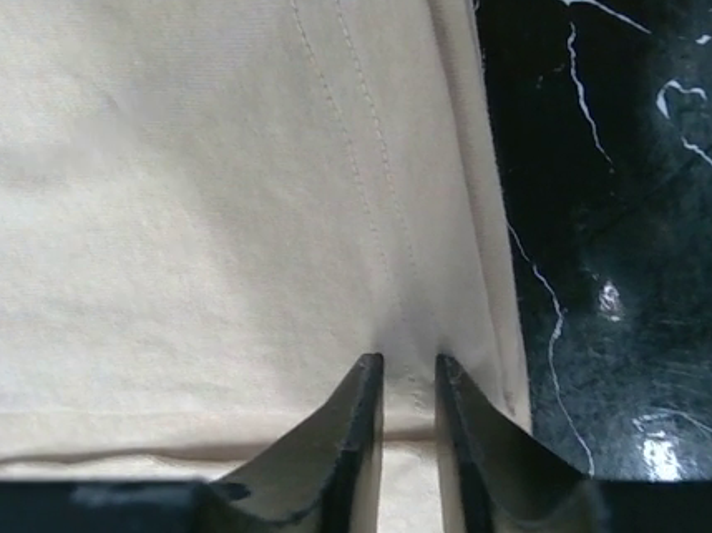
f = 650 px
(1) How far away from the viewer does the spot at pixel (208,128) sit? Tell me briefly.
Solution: Relative to the camera, the spot at pixel (208,128) sits at a depth of 13.9 centimetres.
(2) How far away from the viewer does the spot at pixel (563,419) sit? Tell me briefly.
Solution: Relative to the camera, the spot at pixel (563,419) sits at a depth of 15.3 centimetres.
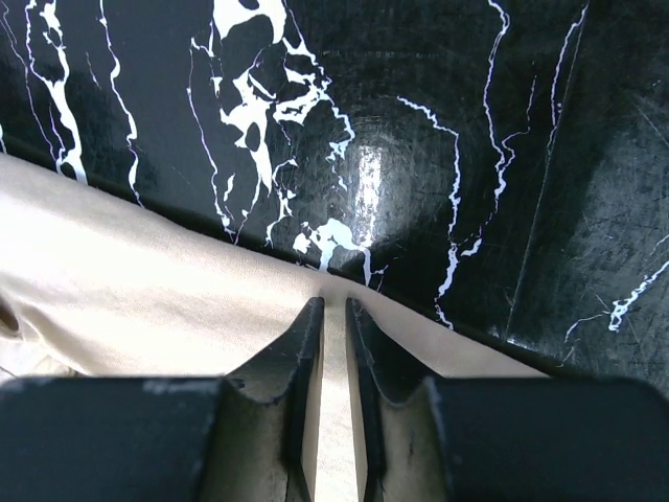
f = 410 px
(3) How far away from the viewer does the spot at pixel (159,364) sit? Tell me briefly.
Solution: Relative to the camera, the spot at pixel (159,364) sits at a depth of 19.9 centimetres.
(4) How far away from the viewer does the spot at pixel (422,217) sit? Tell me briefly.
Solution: Relative to the camera, the spot at pixel (422,217) sits at a depth of 13.0 centimetres.
